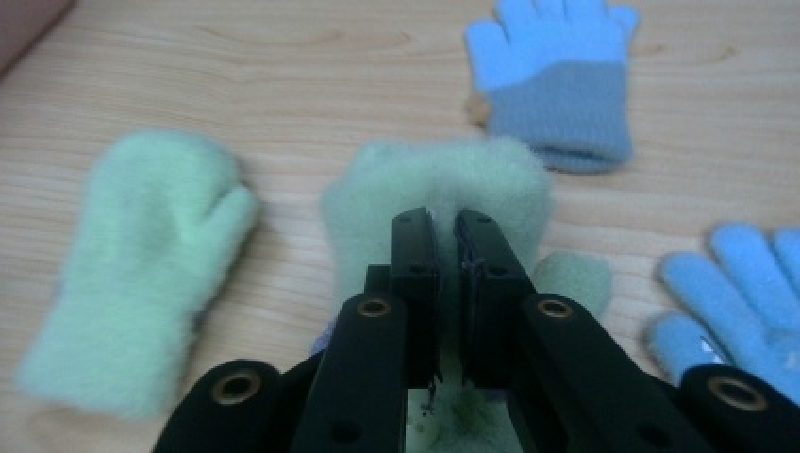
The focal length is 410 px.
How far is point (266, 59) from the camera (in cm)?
23.9
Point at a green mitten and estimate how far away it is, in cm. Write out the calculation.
Location: (170, 208)
Edge pixels: (96, 410), (195, 137)
Size in the image = sqrt((195 - 96)^2 + (410 - 137)^2) = 290 px
Actual size: about 10.6 cm
Depth = focal length * actual size / size in the image = 410 * 10.6 / 290 = 15.0 cm
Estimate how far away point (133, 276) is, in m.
0.150
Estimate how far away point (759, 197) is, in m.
0.165
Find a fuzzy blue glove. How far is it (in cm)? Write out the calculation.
Location: (548, 51)
Edge pixels: (476, 86), (625, 86)
Size in the image = 625 - 476 = 149 px
Actual size: about 6.8 cm
Depth = focal length * actual size / size in the image = 410 * 6.8 / 149 = 18.7 cm
